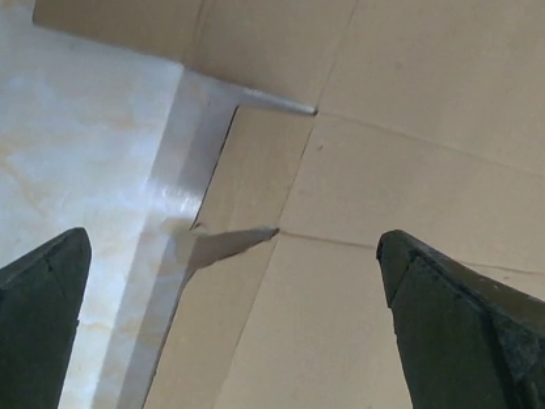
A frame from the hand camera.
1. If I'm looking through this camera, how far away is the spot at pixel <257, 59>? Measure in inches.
8.1 inches
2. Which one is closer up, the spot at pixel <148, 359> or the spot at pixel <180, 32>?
the spot at pixel <180, 32>
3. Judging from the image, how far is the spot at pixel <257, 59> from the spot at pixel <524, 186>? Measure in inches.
7.4 inches
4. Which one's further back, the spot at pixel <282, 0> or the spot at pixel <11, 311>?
the spot at pixel <282, 0>
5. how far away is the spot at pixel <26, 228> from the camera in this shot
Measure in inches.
7.8 inches
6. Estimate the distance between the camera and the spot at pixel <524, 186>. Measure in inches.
12.0 inches
